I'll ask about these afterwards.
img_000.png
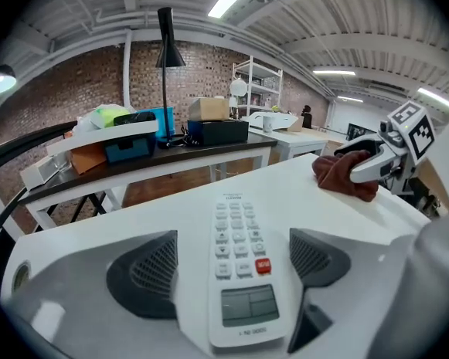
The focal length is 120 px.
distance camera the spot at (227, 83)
2.11 metres
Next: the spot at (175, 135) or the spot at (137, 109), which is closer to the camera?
the spot at (175, 135)
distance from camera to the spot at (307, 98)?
3.34 metres
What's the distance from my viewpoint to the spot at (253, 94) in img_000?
2.38 metres
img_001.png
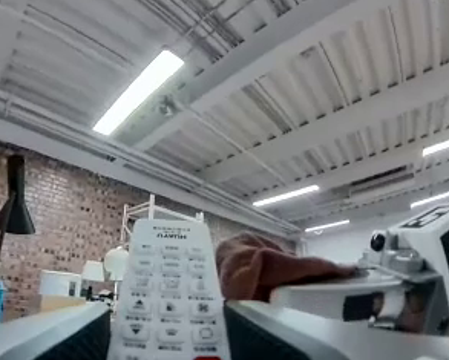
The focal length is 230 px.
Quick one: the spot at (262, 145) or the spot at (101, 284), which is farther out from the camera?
the spot at (262, 145)
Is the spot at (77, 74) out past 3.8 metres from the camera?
nope
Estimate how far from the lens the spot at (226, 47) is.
2.11 metres
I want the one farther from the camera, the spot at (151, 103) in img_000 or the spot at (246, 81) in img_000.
the spot at (246, 81) in img_000
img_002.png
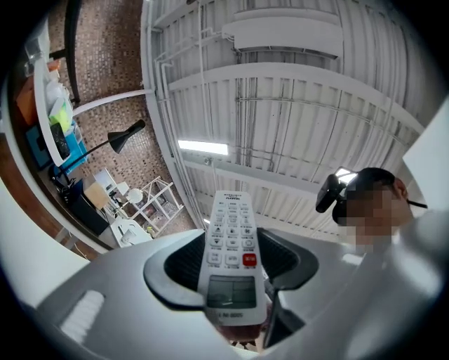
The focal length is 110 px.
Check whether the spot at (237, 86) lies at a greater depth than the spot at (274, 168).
nope
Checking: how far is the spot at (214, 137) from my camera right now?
2.33 metres
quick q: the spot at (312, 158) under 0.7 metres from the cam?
nope
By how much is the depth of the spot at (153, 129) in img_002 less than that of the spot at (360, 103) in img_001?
0.65 metres
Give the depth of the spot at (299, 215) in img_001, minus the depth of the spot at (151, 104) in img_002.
3.77 metres
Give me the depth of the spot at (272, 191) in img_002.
2.47 metres
